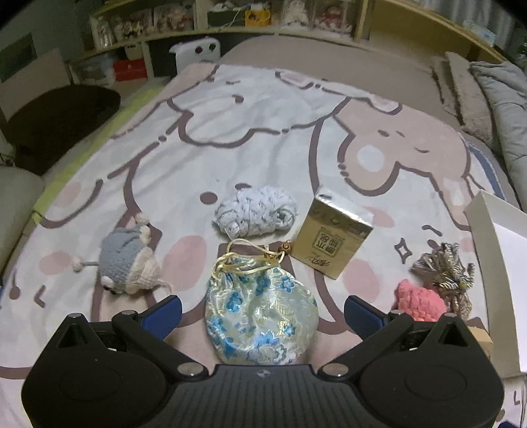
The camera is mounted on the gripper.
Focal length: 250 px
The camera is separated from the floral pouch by 185 mm.
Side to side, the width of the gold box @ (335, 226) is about 52 mm.
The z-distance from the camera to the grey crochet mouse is 178 mm.
